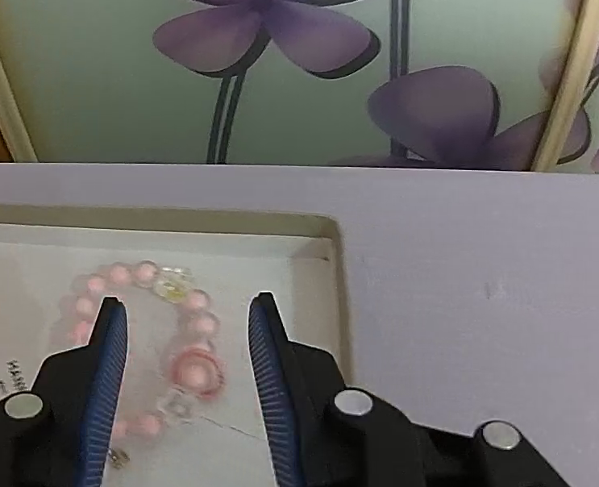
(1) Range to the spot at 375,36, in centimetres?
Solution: 57.0
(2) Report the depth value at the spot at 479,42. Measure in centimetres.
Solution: 57.4
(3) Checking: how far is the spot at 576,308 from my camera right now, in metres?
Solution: 0.239
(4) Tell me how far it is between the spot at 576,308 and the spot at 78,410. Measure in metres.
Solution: 0.249
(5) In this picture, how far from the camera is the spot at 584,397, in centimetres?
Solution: 20.7
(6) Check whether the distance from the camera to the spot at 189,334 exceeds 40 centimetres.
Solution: No
